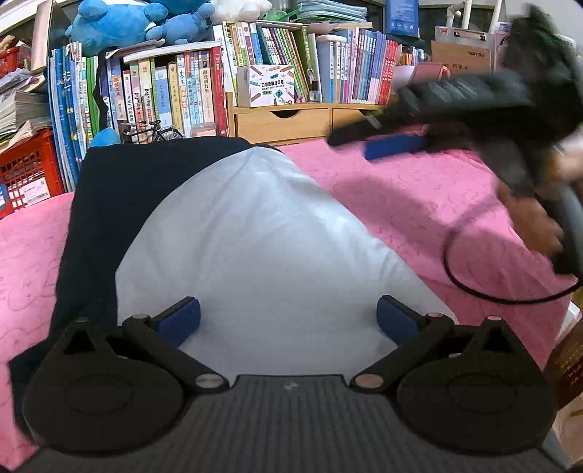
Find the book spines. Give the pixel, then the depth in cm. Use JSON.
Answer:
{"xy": [174, 98], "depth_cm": 47.0}

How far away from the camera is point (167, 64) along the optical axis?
0.431m

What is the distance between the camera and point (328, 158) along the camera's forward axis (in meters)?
0.480

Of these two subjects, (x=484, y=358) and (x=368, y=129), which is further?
(x=368, y=129)

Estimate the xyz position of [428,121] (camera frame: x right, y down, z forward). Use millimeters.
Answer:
(78, -65, 131)

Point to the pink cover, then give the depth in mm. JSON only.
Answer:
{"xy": [419, 204], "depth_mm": 316}

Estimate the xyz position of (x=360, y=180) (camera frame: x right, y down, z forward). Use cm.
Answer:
(10.1, -8.0, 38.2)

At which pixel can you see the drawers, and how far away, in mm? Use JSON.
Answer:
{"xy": [292, 122], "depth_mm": 566}

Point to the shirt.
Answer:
(255,237)

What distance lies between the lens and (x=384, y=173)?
16.16 inches

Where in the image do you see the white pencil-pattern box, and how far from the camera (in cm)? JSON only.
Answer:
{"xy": [272, 86], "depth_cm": 51.5}

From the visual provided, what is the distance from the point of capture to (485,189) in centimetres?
37.4

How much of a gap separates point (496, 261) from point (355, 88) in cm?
60.1

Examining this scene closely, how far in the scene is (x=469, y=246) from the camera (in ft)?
0.766

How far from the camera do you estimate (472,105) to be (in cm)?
11.2

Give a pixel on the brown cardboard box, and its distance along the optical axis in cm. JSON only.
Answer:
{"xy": [461, 55], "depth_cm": 51.2}

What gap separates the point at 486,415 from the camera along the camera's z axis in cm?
3.8

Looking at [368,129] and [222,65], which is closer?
[368,129]

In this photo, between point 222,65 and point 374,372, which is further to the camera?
point 222,65

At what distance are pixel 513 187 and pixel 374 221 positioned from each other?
0.510 feet

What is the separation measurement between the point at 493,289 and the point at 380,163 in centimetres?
32.5

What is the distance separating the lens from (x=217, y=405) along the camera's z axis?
0.163 ft

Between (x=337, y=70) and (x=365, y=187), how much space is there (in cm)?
40.7
